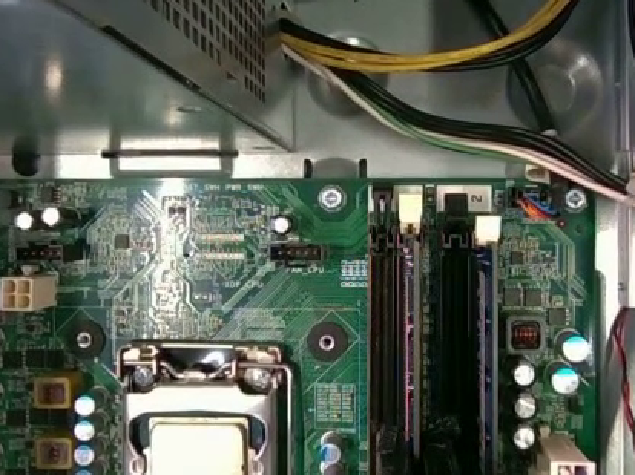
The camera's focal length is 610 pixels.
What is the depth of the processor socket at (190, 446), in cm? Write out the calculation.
Actual size ≈ 4.9 cm
Opposite edges: (124, 449), (288, 443)
Apparent size = √((288 - 124)² + (449 - 443)²) = 164 px
Depth = focal length · actual size / apparent size = 610 · 4.9 / 164 = 18.2 cm
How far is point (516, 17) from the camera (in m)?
0.192
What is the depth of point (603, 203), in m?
0.184
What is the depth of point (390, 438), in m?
0.146
